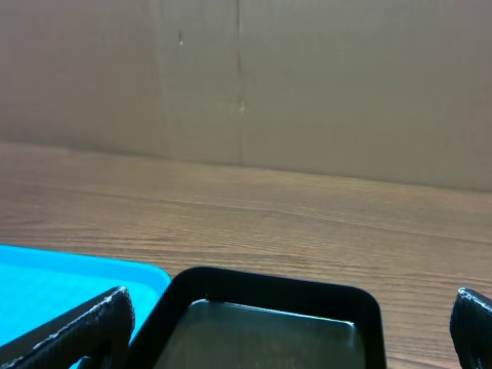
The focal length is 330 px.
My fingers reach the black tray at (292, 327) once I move 0.1 centimeters right, 17.8 centimeters down and 15.2 centimeters forward.
